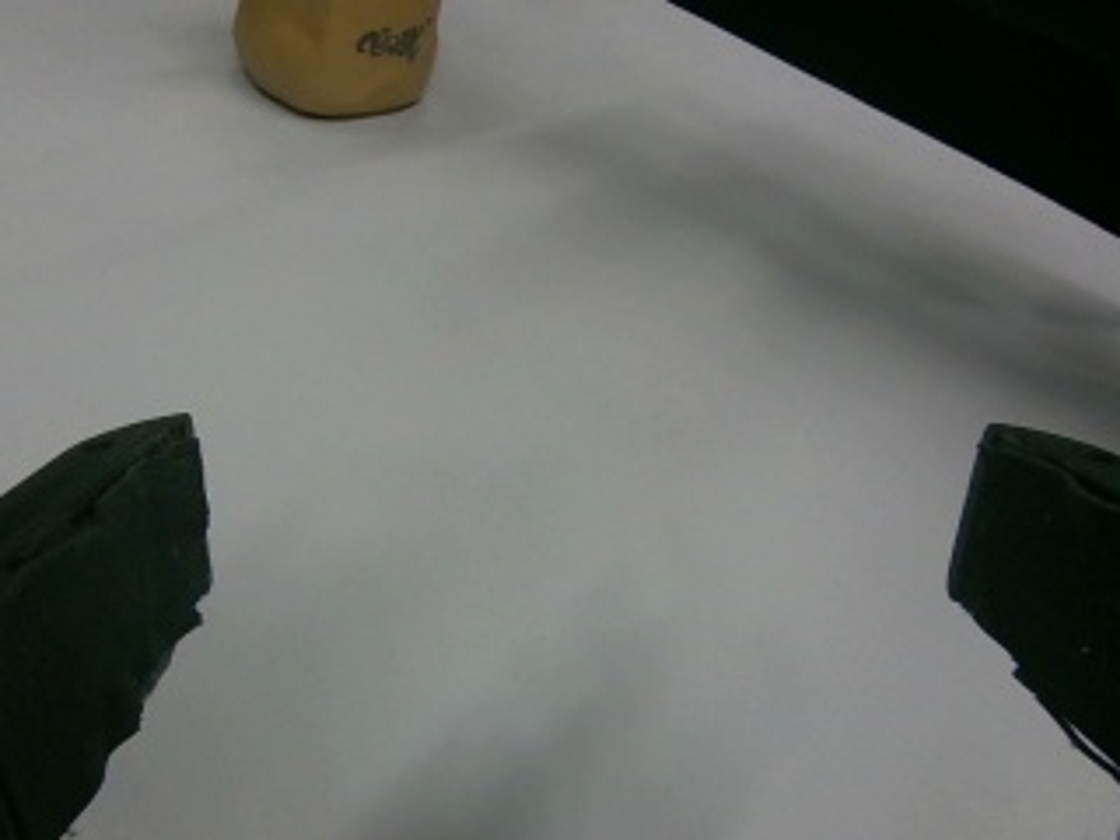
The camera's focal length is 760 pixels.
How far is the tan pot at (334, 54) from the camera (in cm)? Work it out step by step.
Physical size ≈ 8.1 cm
Edge pixels: (239, 59), (435, 59)
Apparent size = 435 - 239 = 196 px
Depth = focal length · physical size / apparent size = 760 · 8.1 / 196 = 31.4 cm
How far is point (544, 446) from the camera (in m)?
0.217
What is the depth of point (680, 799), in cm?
15.7
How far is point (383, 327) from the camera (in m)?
0.235
